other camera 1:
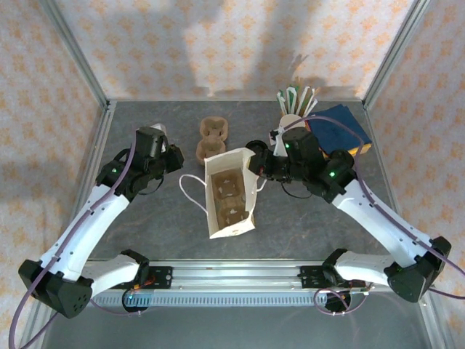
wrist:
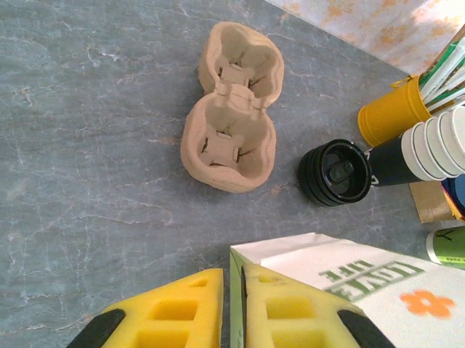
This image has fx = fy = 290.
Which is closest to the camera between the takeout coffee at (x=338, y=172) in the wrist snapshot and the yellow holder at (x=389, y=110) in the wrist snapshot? the takeout coffee
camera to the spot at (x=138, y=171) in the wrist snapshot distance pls about 335 mm
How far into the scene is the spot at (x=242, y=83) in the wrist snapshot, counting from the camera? about 393 mm
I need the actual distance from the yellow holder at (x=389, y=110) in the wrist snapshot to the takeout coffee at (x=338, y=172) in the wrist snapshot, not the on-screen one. about 167 mm
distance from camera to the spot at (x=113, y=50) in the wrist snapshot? about 359 mm
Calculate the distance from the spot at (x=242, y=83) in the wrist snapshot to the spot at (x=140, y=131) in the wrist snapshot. about 152 mm
